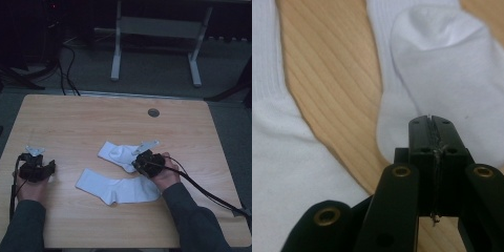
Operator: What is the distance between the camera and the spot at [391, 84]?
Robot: 14.9 centimetres.
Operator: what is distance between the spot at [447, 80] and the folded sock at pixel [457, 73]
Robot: 1.1 centimetres.
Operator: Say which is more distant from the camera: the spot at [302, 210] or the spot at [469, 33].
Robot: The spot at [469, 33].
